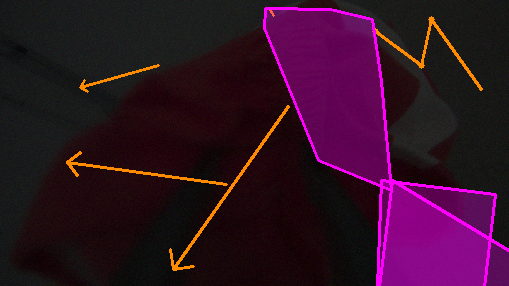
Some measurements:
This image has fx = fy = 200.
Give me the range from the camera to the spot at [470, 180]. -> Its depth is about 93 mm.
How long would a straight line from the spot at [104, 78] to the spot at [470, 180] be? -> Looks like 712 mm.
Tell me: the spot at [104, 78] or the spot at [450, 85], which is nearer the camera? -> It's the spot at [450, 85].
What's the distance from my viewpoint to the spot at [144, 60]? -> Maybe 496 mm.
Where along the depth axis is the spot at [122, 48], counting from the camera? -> 460 mm or so.
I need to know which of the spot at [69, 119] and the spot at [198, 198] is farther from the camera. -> I think the spot at [69, 119].
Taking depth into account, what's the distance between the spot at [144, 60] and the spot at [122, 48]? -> Approximately 52 mm.
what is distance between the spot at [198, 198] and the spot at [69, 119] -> About 689 mm.
